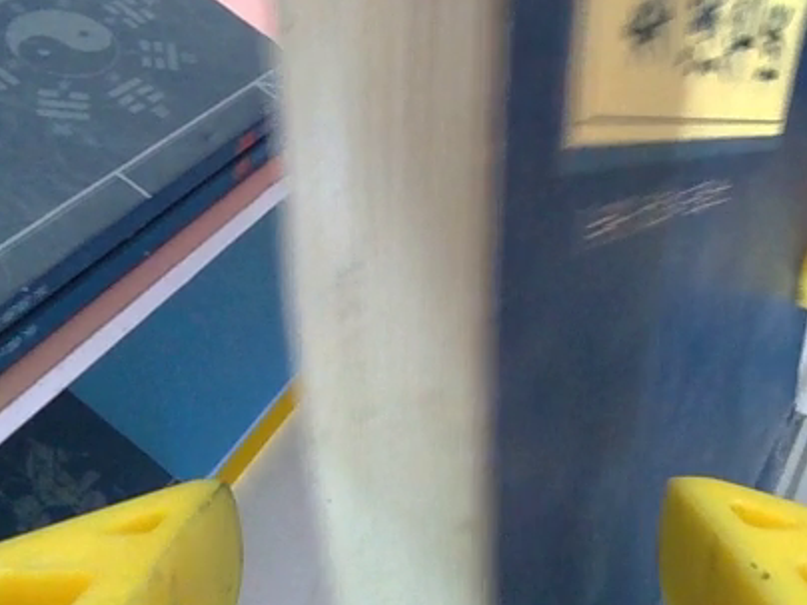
The book located at (656, 248) sits on which side of the fingers, left or right?

right

Suppose you drive the end effector forward by 0.0088 metres. Would you still come up short of the book located at (656, 248)? Yes or no?

yes

